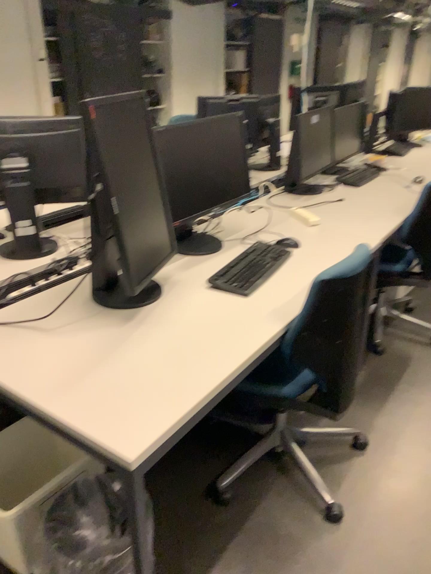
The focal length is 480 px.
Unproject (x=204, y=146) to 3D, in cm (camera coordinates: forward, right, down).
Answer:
(194, -4, -55)

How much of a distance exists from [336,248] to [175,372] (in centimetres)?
114

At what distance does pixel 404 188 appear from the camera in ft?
10.3

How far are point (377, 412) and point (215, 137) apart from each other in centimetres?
144

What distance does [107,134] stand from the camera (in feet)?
4.40

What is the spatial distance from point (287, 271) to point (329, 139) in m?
1.74

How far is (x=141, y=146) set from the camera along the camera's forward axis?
159cm

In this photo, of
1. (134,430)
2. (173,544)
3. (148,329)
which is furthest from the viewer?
(173,544)

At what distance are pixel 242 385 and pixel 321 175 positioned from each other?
207 cm

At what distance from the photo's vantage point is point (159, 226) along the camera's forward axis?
1733 millimetres

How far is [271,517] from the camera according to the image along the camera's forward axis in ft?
5.54

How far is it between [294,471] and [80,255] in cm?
122

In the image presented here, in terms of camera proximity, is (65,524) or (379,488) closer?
(65,524)

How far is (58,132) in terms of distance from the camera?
6.28 feet

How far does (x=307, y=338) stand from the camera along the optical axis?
4.80 feet

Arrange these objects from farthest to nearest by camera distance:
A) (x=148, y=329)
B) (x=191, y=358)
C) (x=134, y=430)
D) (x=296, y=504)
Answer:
(x=296, y=504)
(x=148, y=329)
(x=191, y=358)
(x=134, y=430)

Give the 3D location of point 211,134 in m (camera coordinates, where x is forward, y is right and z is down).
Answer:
(1.96, -0.01, -0.60)

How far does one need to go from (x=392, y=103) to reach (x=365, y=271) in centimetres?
318

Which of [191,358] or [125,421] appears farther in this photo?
[191,358]

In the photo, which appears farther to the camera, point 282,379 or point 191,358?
point 282,379

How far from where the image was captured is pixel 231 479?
5.95ft

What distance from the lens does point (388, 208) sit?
2719mm

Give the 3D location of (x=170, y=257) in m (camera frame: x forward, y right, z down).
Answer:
(1.90, -0.18, -0.09)
